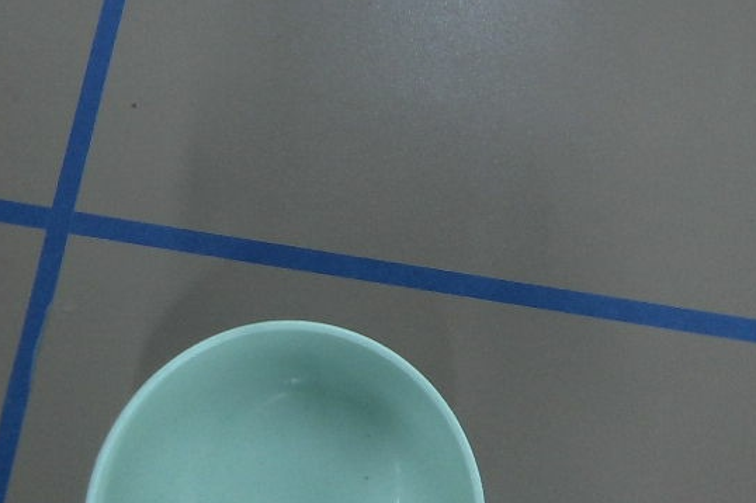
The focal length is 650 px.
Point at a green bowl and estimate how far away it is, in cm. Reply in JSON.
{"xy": [291, 417], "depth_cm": 26.7}
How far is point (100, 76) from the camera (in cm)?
29.6
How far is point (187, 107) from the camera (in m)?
0.29
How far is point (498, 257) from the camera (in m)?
0.29
